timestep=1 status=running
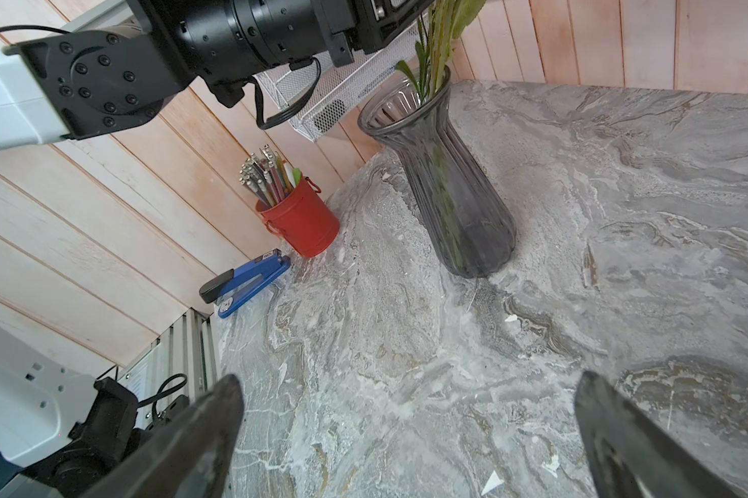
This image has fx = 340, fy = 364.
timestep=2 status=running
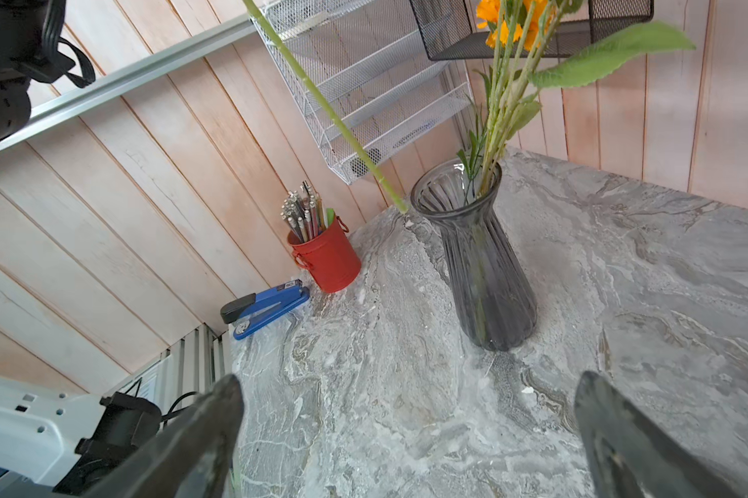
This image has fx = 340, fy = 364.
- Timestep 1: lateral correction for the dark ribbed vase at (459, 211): 46 mm to the right.
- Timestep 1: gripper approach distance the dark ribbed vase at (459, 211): 243 mm.
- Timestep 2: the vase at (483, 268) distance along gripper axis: 234 mm.
